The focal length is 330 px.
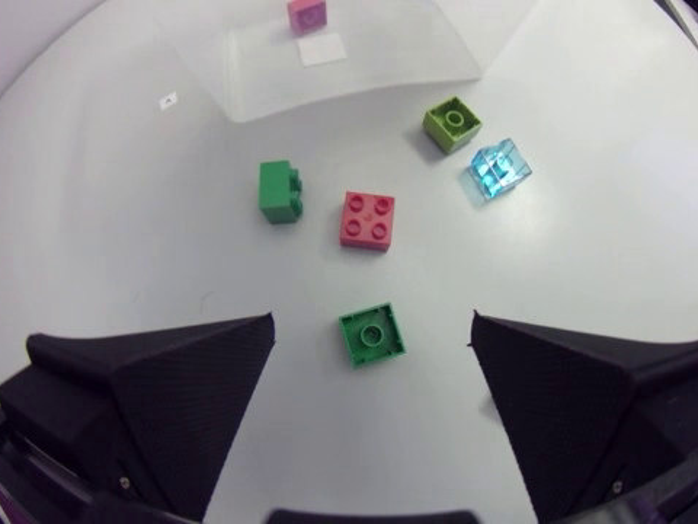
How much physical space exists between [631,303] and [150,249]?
398mm

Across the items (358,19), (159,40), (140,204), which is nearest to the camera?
(358,19)

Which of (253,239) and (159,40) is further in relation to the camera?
(159,40)

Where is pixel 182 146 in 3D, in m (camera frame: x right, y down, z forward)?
(-0.140, -0.093, 0.237)

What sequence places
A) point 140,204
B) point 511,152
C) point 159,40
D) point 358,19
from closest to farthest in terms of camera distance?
point 358,19 < point 511,152 < point 140,204 < point 159,40

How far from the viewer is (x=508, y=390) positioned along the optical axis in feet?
0.264

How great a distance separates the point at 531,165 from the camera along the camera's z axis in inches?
9.04

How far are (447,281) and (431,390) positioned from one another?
0.074 meters

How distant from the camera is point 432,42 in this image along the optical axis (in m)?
0.189

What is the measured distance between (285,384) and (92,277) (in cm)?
18.8

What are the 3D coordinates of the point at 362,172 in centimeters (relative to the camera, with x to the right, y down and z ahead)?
(1.0, -6.4, 22.9)

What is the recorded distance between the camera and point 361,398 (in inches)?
7.90

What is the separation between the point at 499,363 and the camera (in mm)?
87

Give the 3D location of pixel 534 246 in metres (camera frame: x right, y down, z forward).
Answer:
(0.137, -0.010, 0.217)

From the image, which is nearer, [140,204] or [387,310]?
[387,310]

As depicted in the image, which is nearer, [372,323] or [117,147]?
[372,323]

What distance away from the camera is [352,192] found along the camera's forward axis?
0.205 metres

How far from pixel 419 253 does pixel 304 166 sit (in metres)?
0.103

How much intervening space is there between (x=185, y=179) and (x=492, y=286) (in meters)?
0.242

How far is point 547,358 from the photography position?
0.062 metres

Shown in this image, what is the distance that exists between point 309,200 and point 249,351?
0.490 ft

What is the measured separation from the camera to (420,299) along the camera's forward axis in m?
0.212

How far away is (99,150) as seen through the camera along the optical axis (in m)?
0.241
